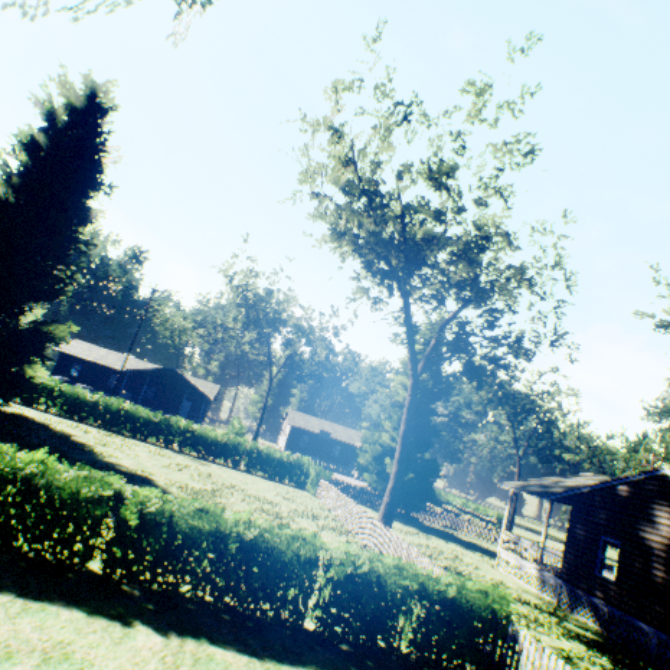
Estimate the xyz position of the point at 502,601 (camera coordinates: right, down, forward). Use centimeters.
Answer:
(366, 589, 1032)

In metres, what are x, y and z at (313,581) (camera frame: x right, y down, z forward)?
(-0.47, 5.13, 9.55)

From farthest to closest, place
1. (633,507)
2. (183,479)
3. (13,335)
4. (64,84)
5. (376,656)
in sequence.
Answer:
(64,84) → (13,335) → (183,479) → (633,507) → (376,656)

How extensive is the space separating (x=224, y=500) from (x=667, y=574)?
17.3 m

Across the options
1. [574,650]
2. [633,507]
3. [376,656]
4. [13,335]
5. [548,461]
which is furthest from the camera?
[548,461]

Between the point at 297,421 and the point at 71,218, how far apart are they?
4781 centimetres

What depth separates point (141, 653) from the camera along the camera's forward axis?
6971mm

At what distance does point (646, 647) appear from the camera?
17.0 m

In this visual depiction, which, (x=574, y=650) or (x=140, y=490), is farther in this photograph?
(x=574, y=650)

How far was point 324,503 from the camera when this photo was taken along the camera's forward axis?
28603 mm

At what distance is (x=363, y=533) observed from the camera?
67.3 ft

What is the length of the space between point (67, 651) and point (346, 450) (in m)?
64.1

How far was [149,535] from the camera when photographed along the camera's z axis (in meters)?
9.69

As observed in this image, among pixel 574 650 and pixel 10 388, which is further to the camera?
pixel 10 388

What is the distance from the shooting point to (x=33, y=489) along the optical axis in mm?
8626

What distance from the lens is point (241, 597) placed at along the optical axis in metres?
9.29

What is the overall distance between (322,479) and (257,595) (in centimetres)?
2281

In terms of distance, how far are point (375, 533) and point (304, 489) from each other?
51.7 ft

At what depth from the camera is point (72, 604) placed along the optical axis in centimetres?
769

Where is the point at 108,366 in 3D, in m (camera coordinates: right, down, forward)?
(-29.75, 4.26, 59.22)

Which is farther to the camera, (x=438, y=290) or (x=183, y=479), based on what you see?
(x=438, y=290)

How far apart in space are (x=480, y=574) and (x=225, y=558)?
1796 cm

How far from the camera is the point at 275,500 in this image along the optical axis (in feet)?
81.7
